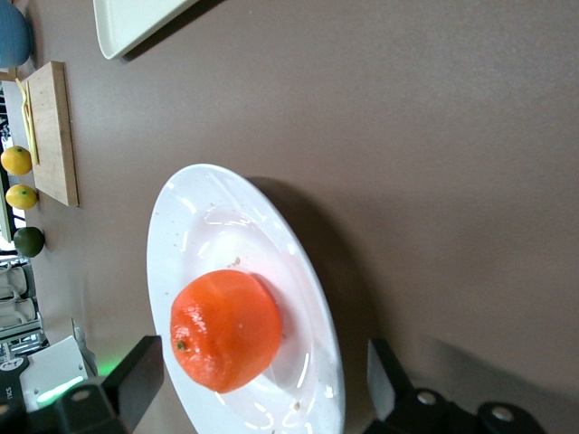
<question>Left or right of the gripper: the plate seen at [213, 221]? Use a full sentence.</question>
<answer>Relative to the end effector, the plate seen at [213, 221] falls on the left.</answer>
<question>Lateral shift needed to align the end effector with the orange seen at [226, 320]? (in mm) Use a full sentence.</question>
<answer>To line the gripper up with the orange seen at [226, 320], it needs to move 27 millimetres to the left.</answer>
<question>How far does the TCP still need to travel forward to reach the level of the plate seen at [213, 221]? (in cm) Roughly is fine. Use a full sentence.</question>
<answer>Moving straight along its axis, the tool tip reaches the level of the plate seen at [213, 221] after 11 centimetres.</answer>
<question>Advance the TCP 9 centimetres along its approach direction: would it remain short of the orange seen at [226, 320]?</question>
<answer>no</answer>
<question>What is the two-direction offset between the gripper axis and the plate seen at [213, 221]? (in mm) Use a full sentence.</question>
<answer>The alignment correction needed for the plate seen at [213, 221] in gripper coordinates is 47 millimetres to the left and 45 millimetres up.</answer>
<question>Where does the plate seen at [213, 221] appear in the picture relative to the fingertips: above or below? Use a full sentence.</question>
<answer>In the picture, the plate seen at [213, 221] is above the fingertips.</answer>
